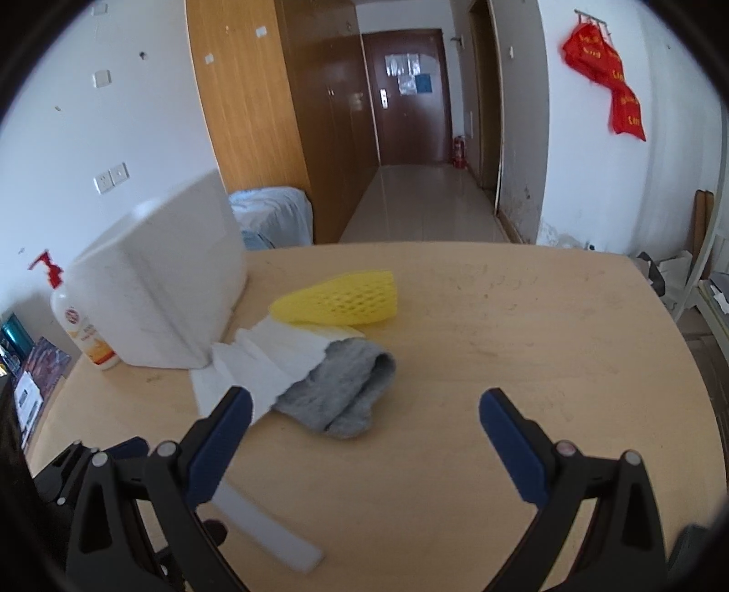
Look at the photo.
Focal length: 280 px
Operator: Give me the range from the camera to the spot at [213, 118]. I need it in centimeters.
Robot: The camera is 116.3 cm from the spot at [213, 118].
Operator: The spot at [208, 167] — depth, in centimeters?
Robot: I'd say 130.0 cm.
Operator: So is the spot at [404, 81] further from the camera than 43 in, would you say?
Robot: yep
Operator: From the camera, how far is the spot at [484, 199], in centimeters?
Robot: About 229.5 cm.
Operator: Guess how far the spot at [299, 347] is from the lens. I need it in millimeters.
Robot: Close to 248 mm.
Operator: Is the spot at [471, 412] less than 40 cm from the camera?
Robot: yep
